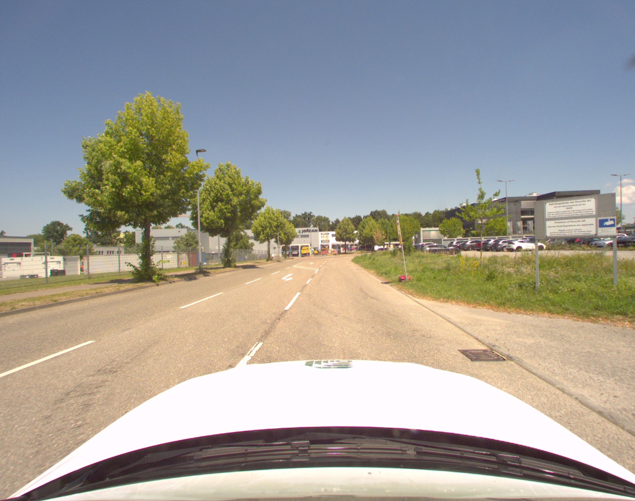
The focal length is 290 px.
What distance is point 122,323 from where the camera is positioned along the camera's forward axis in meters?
6.46

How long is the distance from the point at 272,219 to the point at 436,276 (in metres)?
29.9

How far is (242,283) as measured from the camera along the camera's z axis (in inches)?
562

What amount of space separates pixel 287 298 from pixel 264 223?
30.7 m

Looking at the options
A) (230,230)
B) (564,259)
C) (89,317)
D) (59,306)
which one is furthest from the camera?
(230,230)

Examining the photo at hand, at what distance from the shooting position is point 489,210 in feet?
41.1

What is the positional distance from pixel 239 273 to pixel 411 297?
14951 millimetres

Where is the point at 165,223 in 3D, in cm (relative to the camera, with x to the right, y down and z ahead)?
(-773, -134, 1504)

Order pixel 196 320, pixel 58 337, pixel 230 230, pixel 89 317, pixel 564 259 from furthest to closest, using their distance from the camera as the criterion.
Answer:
1. pixel 230 230
2. pixel 564 259
3. pixel 89 317
4. pixel 196 320
5. pixel 58 337

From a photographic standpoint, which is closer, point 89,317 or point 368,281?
point 89,317

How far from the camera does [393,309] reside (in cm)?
725

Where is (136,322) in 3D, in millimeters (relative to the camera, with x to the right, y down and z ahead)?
(-3921, 1559, 6408)

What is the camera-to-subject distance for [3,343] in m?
5.11

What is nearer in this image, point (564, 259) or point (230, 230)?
point (564, 259)

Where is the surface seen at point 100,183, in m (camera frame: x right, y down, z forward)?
(-9.38, -2.85, 12.86)

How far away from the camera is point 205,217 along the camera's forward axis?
2209 cm

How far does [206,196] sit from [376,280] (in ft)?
50.3

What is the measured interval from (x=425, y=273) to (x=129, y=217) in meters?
13.4

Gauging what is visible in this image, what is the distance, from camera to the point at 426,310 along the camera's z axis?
23.5ft

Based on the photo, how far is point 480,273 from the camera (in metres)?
11.0

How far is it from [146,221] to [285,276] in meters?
8.10

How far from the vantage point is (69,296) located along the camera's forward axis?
945 centimetres
